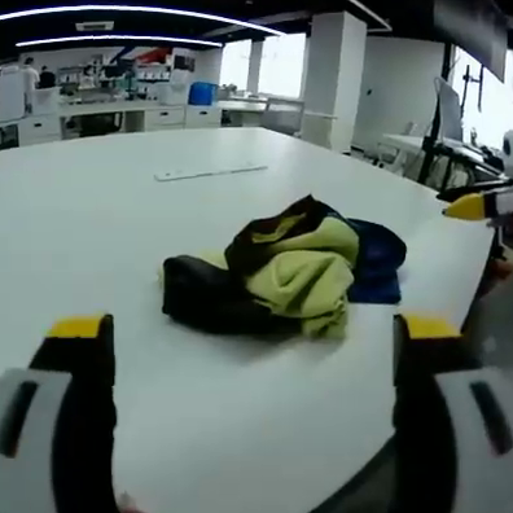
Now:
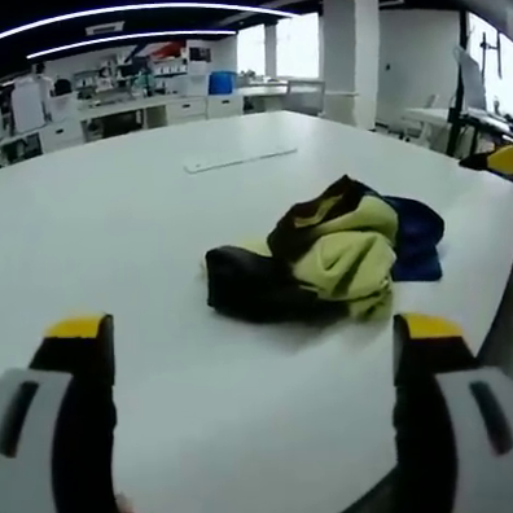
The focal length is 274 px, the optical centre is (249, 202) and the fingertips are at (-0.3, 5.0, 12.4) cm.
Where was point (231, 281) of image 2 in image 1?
[186, 291]
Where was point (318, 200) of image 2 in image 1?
[278, 217]
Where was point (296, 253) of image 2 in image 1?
[251, 268]
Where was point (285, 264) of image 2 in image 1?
[240, 278]
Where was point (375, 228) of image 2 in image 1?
[334, 249]
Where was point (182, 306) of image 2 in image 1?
[138, 312]
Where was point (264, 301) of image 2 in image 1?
[219, 312]
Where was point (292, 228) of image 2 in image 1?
[249, 243]
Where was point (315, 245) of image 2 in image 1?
[271, 261]
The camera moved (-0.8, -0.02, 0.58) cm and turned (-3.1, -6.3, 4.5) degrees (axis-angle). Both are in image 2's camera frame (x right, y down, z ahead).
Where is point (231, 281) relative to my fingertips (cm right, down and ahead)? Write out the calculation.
In image 1: (186, 291)
Lens distortion: small
Corrected for the turn = (186, 291) rotated by (3.1, 6.3, -4.5) degrees = (224, 277)
Parallax in x = 224 - 231 = -7 px, too small to triangulate
Depth: about 23.6 cm
Right of the camera: about -1.7 cm
Down from the camera: about 7.1 cm
Offset = (right, down, depth) - fingertips = (-1.7, 7.1, 23.6) - (-0.3, 5.0, 12.4) = (-1.4, 2.1, 11.2) cm
If I closed now, would that point be between the fingertips? no
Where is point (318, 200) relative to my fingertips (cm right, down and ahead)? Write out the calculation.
In image 1: (278, 217)
Lens distortion: small
Corrected for the turn = (278, 217) rotated by (3.1, 6.3, -4.5) degrees = (309, 199)
Parallax in x = 309 - 318 = -9 px, too small to triangulate
Depth: about 29.0 cm
Right of the camera = (x - centre x) * depth / focal length = (318 - 249) * 29.0 / 274 = 7.3 cm
Down from the camera = (y - centre y) * depth / focal length = (200 - 202) * 29.0 / 274 = -0.2 cm
Offset = (right, down, depth) - fingertips = (7.3, -0.2, 29.0) - (-0.3, 5.0, 12.4) = (7.6, -5.2, 16.6) cm
If I closed now, would that point be between the fingertips? no
